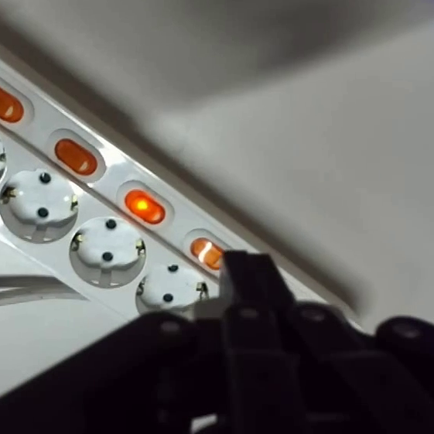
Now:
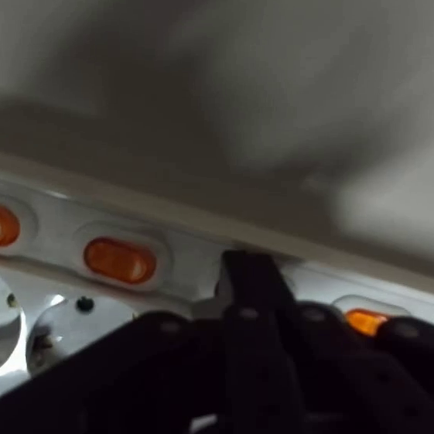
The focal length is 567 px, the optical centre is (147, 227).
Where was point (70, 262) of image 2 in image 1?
[45, 147]
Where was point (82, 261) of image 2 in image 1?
[53, 149]
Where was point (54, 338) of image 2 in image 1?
[18, 192]
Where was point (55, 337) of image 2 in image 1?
[19, 191]
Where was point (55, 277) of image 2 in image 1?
[33, 153]
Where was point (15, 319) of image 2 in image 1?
out of view
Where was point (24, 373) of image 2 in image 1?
out of view
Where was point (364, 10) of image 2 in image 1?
[283, 61]
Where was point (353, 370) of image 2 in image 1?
on the gripper
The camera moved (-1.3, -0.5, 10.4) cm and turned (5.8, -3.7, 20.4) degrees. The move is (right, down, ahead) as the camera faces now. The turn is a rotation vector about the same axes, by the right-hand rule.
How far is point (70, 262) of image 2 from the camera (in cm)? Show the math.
Same point in image 1: (45, 147)
Lens distortion: small
Corrected for the turn = (45, 147) rotated by (-5.8, 3.7, -20.4) degrees = (71, 238)
Parallax in y = 238 - 262 = -24 px
Pixels from centre = 238 - 227 = 11 px
Depth = (focal length * move down - pixels from centre * move ahead) / parallax = (567 * (-0.5) - 11 * 10.4) / (-24) = (-283.5 - 114.4) / (-24) = -397.9 / (-24) = 16.6 cm
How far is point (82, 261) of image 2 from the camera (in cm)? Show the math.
Same point in image 1: (53, 149)
Lens distortion: small
Corrected for the turn = (53, 149) rotated by (-5.8, 3.7, -20.4) degrees = (79, 237)
Parallax in y = 237 - 261 = -24 px
Pixels from centre = 237 - 227 = 10 px
Depth = (focal length * move down - pixels from centre * move ahead) / parallax = (567 * (-0.5) - 10 * 10.4) / (-24) = (-283.5 - 104) / (-24) = -387.5 / (-24) = 16.1 cm
